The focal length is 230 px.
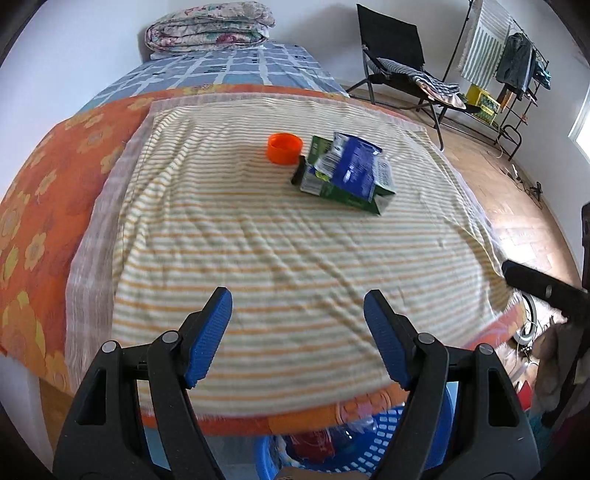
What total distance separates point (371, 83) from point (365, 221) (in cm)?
116.5

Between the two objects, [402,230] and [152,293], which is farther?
[402,230]

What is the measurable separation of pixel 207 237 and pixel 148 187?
10.7 cm

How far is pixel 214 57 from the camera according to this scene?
0.801 meters

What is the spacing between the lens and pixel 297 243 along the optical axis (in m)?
0.222

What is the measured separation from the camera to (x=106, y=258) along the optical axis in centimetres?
17.4

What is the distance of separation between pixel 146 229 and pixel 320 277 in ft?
0.600

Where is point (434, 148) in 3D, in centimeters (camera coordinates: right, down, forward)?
(33.2, -20.2, 44.4)

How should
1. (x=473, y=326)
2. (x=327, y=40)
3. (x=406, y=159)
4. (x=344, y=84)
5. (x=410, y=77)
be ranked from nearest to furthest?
(x=473, y=326), (x=406, y=159), (x=410, y=77), (x=327, y=40), (x=344, y=84)

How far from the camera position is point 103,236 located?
0.186 m

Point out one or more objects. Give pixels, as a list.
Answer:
- blue basket (387, 439)
- bed (44, 207)

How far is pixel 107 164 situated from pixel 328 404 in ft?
1.407

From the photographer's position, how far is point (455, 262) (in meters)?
0.248

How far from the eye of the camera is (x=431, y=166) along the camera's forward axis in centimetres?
37.4

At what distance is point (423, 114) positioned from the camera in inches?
61.77

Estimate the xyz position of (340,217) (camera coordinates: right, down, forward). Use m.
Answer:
(0.050, -0.018, 0.251)

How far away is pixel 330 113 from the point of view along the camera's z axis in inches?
16.08

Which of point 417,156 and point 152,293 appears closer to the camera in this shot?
point 152,293
